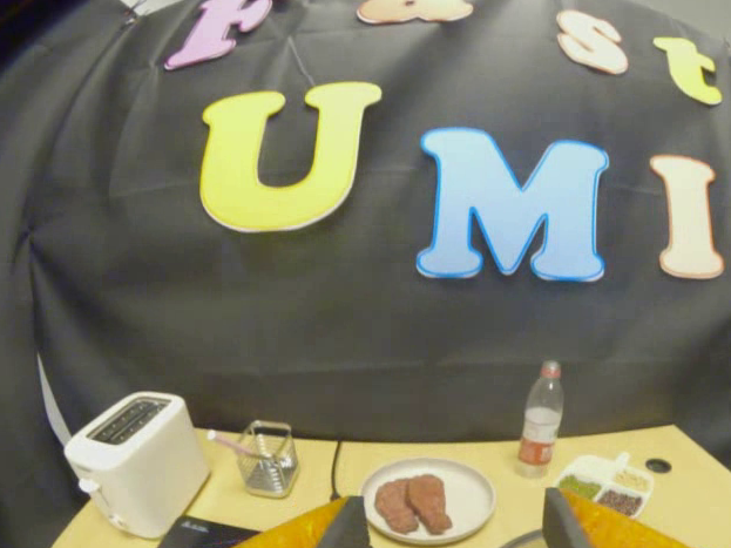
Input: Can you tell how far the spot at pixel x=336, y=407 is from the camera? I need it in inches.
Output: 26.7in.
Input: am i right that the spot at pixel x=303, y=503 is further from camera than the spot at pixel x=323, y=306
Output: No.
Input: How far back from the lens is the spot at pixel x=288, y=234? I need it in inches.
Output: 26.0in.
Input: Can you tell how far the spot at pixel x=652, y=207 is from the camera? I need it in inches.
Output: 23.4in.
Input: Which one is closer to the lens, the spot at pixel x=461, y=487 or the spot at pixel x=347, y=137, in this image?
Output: The spot at pixel x=461, y=487.
